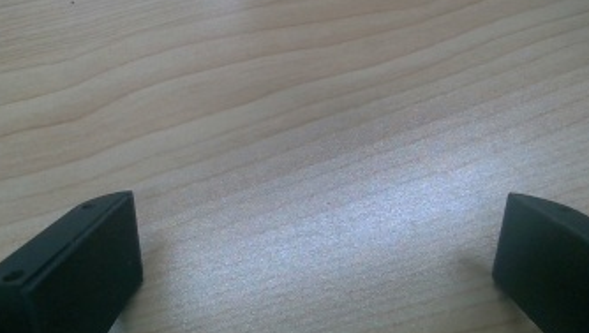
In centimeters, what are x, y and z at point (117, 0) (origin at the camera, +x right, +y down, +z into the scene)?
(-6.9, -6.4, 14.9)

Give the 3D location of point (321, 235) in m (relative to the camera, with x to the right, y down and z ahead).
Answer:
(0.007, 0.019, 0.105)

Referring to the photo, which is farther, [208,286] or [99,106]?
[99,106]

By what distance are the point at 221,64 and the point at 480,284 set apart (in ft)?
0.344

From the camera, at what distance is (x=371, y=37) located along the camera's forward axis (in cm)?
14.1

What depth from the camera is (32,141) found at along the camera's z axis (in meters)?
0.117

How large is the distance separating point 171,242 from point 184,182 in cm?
1.8

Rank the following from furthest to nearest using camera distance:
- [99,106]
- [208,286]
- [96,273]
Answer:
[99,106]
[208,286]
[96,273]

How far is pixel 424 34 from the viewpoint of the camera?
0.468 feet

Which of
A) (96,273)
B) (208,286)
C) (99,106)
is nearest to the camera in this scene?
(96,273)

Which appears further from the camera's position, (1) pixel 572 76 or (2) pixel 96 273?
(1) pixel 572 76

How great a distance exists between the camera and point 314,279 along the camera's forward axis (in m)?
0.099

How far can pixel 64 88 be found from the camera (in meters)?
0.127

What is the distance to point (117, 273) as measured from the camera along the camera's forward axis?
76 millimetres

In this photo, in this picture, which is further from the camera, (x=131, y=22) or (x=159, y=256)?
(x=131, y=22)

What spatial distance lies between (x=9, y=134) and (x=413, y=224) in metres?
0.126

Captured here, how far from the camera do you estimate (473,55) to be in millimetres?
138

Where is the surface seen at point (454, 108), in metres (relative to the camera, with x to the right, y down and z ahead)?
(0.052, -0.019, 0.127)

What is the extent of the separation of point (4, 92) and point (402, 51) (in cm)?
13.7

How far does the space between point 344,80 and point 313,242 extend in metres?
0.058

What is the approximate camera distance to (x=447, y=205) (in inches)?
4.34

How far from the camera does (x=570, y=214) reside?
0.075 metres

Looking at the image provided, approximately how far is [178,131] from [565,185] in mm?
118
